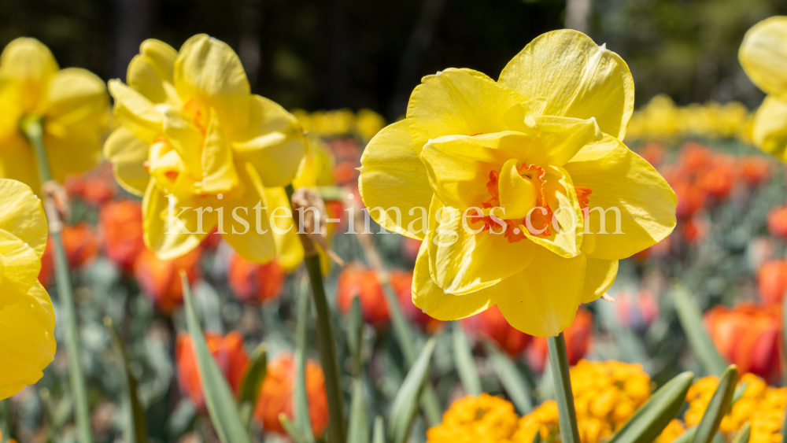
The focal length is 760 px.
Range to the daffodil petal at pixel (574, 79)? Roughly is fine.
22 centimetres.
